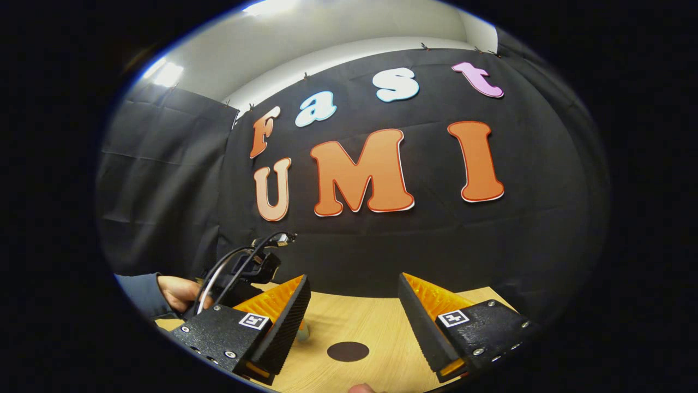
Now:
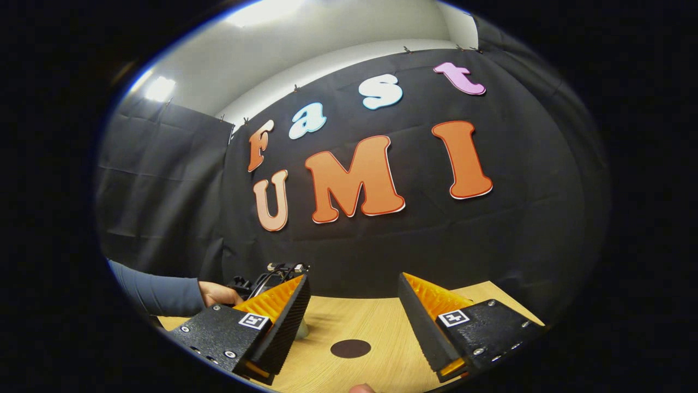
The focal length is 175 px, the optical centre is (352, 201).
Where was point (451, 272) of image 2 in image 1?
[453, 276]
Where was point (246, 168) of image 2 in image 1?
[248, 154]
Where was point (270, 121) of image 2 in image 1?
[277, 107]
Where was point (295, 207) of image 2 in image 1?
[297, 198]
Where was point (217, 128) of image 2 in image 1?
[221, 113]
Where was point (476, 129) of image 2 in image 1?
[493, 131]
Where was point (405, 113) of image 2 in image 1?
[421, 108]
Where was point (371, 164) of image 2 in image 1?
[382, 158]
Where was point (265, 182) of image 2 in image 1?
[266, 170]
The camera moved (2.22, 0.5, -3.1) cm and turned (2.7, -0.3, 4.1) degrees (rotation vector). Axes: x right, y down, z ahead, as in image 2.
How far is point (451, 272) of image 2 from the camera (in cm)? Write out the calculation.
Match in image 1: (453, 276)
Lens distortion: too large to triangulate
Depth ≈ 45.2 cm
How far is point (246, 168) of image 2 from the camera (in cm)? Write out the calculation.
Match in image 1: (248, 154)
Lens distortion: too large to triangulate
Depth ≈ 93.4 cm
